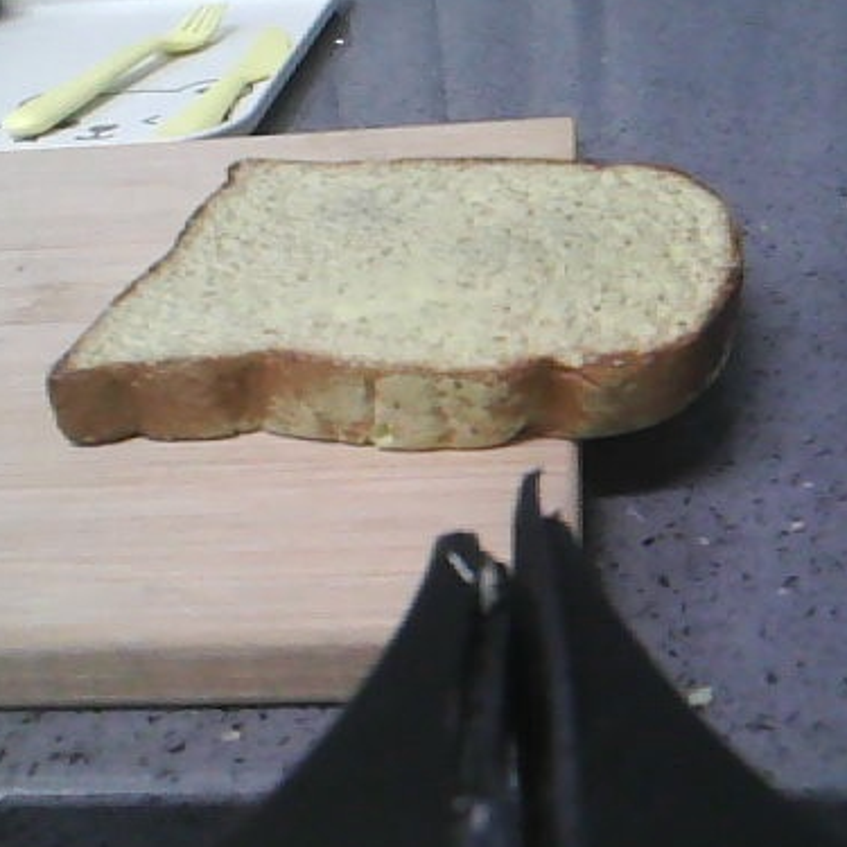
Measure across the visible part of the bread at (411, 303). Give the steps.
Physical span ≈ 14.0 cm
Endpoints: (118, 297), (732, 310)
Span in pixels = √((732 - 118)² + (310 - 297)²) = 614 px
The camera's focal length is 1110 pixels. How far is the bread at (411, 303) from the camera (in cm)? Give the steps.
Depth = focal length × physical span / span in pixels = 1110 × 14.0 / 614 = 25.3 cm
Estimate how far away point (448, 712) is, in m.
0.079
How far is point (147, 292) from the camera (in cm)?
26.3
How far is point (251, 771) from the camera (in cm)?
18.2
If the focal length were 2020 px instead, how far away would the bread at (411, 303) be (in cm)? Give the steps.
Depth = focal length × physical span / span in pixels = 2020 × 14.0 / 614 = 46.1 cm
